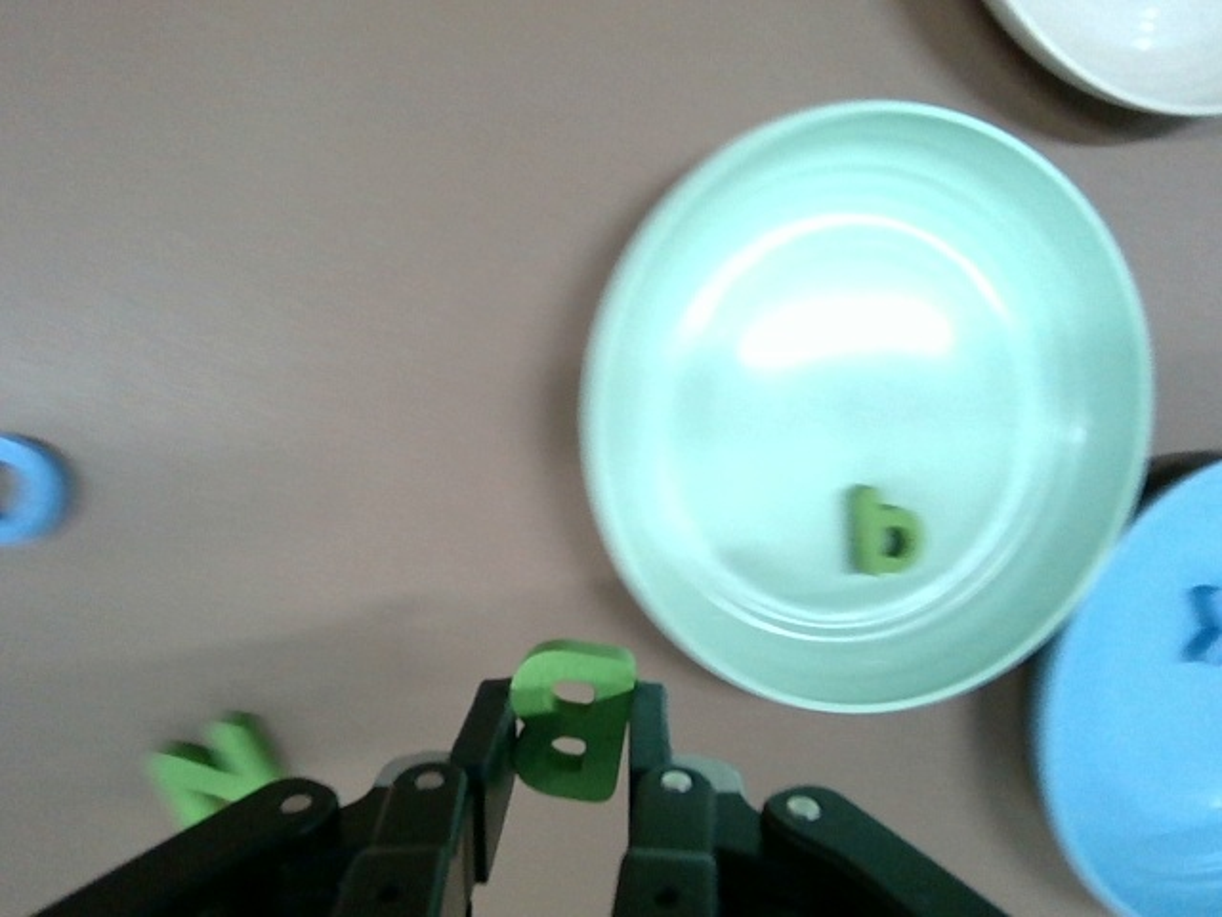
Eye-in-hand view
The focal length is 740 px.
**How much jaw opening does the small green letter at [884, 533] require? In cm, please. Tell me briefly.**
2.6 centimetres wide.

